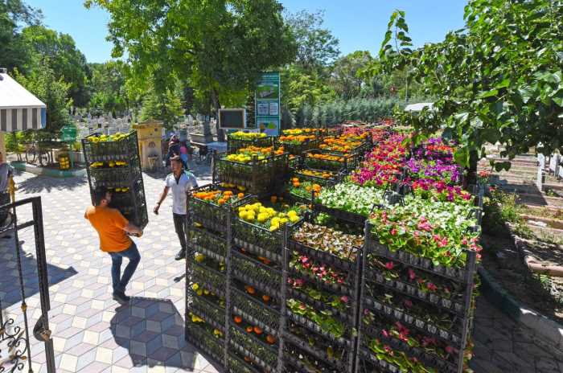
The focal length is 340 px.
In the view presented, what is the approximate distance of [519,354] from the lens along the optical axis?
4.79 m

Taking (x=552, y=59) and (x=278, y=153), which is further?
(x=278, y=153)

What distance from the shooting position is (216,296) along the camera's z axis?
4.63m

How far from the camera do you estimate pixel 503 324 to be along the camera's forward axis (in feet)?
17.8

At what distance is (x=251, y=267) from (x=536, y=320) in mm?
4455

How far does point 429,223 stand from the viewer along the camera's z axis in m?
3.09

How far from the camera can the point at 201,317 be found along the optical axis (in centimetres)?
465

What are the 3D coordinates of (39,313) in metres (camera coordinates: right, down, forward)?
(-3.86, 2.02, 5.50)

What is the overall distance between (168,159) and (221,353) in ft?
43.6

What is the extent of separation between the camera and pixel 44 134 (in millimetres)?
16172

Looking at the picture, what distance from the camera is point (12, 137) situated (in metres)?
17.8

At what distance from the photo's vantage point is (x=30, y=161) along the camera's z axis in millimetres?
17844

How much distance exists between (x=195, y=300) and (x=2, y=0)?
49048 mm

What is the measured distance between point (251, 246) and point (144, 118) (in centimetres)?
2576

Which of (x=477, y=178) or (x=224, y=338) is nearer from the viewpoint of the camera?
(x=224, y=338)

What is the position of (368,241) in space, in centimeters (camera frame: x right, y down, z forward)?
(79, 50, 313)

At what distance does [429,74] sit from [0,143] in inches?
482

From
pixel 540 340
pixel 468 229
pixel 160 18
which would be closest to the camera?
pixel 468 229

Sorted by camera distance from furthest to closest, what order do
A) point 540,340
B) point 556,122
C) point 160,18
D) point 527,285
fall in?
point 160,18 > point 527,285 > point 540,340 > point 556,122

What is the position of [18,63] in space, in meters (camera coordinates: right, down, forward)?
(-21.32, -9.93, 27.92)

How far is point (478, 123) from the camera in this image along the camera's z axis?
3074mm

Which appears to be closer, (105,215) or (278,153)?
(105,215)

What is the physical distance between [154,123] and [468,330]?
16125 mm
